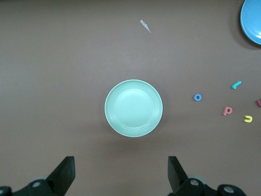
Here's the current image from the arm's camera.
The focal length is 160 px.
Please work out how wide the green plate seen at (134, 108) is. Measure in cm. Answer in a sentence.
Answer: The width of the green plate seen at (134, 108) is 19.8 cm.
